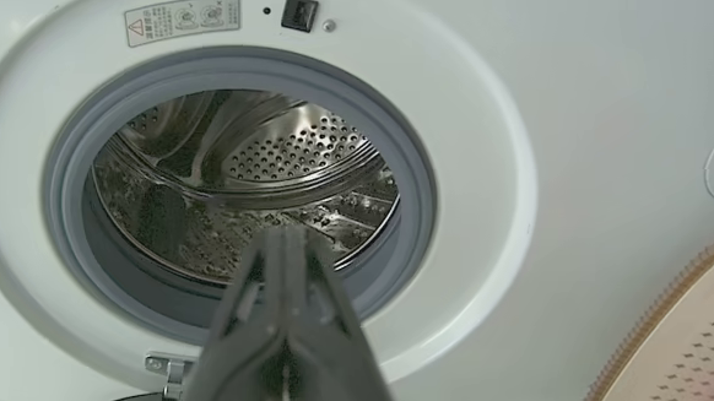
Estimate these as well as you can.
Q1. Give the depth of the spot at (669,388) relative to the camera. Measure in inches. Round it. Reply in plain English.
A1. Maybe 22 inches.

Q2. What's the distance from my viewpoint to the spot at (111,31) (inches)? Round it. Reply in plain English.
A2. Its depth is about 16 inches.

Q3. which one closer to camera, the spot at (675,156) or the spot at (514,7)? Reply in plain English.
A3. It's the spot at (514,7).

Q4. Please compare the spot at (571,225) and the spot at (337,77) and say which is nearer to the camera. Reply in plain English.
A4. Pretty sure it's the spot at (337,77).

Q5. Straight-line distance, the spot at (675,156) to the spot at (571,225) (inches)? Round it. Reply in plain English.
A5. ~4 inches

